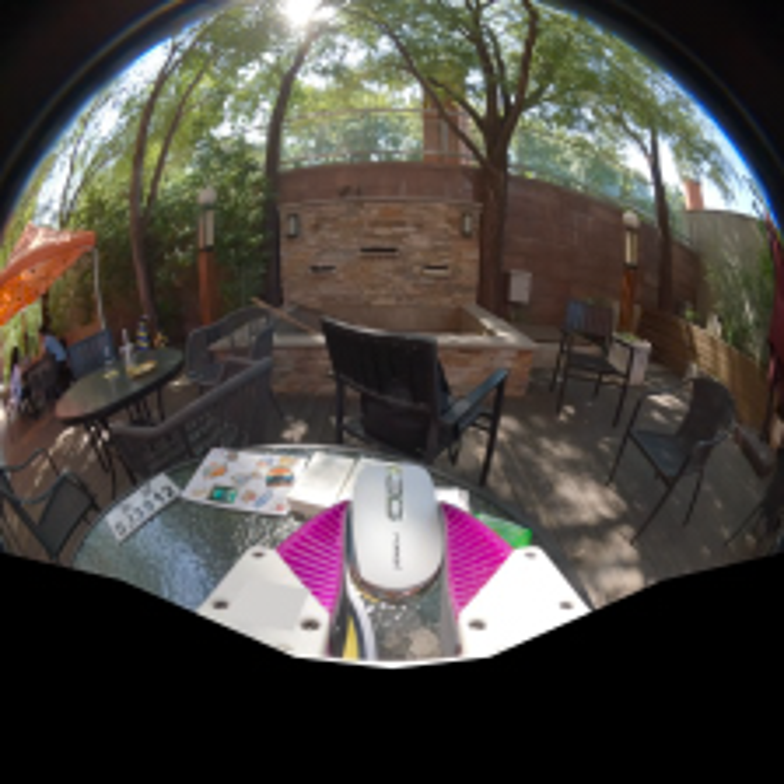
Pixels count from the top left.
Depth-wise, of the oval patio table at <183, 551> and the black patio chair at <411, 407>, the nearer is the oval patio table.
